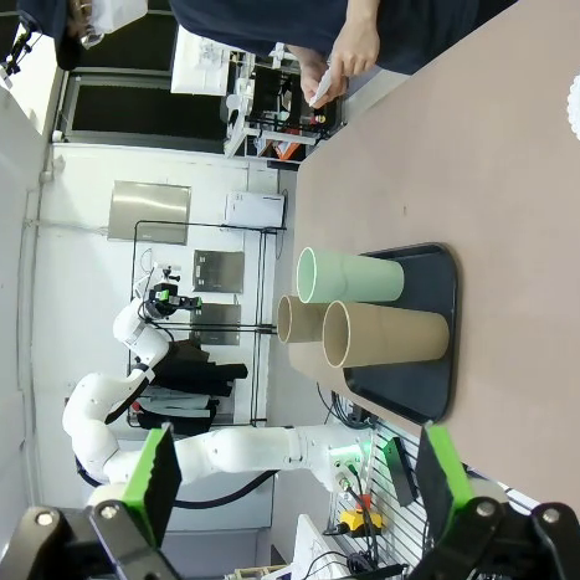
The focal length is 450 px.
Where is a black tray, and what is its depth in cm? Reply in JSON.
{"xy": [415, 390], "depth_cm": 64.9}
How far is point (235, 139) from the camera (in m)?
3.429
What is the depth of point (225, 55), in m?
2.941
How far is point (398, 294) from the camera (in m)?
0.701
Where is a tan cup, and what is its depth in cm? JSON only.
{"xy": [363, 334], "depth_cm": 52.9}
